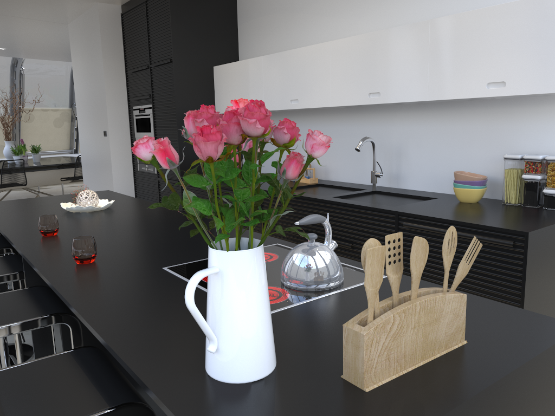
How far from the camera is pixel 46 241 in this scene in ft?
7.73

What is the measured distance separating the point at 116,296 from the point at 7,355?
1300 millimetres

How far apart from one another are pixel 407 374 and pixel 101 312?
899mm

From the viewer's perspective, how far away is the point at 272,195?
106 centimetres

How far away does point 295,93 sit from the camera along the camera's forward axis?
14.0 ft

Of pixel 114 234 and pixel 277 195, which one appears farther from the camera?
pixel 114 234

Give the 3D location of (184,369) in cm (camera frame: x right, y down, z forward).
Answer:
(-21, 37, 109)

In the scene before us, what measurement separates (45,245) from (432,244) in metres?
2.04

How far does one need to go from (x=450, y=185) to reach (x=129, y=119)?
4303mm

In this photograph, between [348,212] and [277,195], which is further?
[348,212]

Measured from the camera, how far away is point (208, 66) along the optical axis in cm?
527

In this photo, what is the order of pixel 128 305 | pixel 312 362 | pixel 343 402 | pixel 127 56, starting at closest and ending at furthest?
1. pixel 343 402
2. pixel 312 362
3. pixel 128 305
4. pixel 127 56

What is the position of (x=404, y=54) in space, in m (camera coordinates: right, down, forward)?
(0.87, -1.05, 3.29)

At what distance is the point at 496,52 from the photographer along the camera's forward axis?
2.79 m

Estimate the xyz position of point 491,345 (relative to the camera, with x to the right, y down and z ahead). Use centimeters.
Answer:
(52, 33, 116)

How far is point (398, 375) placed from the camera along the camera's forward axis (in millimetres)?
1034

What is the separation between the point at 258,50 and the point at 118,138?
2.25 meters

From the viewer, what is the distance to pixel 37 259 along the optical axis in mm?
2036

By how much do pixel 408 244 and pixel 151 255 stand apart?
156cm

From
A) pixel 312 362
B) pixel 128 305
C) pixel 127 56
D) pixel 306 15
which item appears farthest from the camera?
pixel 127 56

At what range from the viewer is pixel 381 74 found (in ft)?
11.4

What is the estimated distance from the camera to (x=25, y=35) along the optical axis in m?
7.76

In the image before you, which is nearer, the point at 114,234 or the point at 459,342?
the point at 459,342
